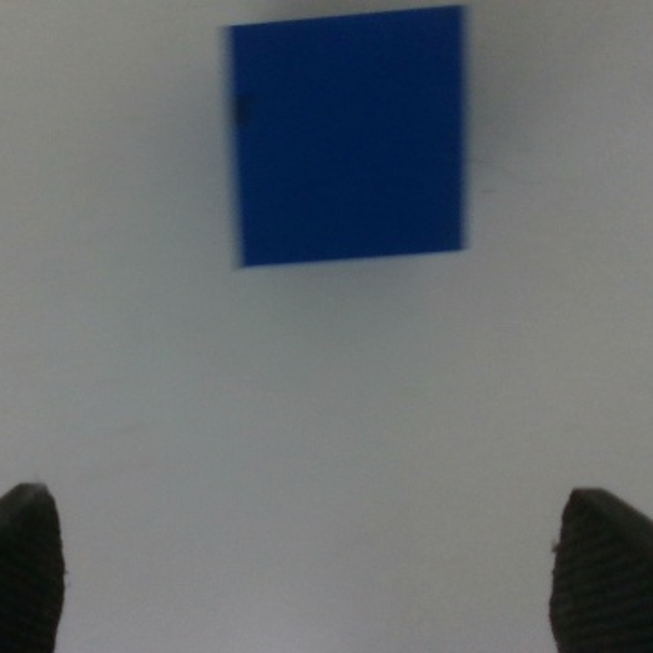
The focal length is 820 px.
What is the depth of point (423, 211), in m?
0.168
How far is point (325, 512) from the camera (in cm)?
24.0
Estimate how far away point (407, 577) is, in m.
0.242
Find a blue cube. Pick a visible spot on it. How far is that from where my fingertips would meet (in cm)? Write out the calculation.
Where the fingertips would meet: at (301, 551), depth: about 11.9 cm
Blue cube: at (345, 80), depth: about 16.6 cm
Ahead = object depth - fingertip depth = 16.6 - 11.9 = 4.7 cm
Right of the fingertips: about 1.2 cm
Down from the fingertips: about -8.3 cm
Straight-line distance = sqrt(ahead^2 + right^2 + down^2) = sqrt(4.7^2 + 1.2^2 + (-8.3)^2) = 9.6 cm
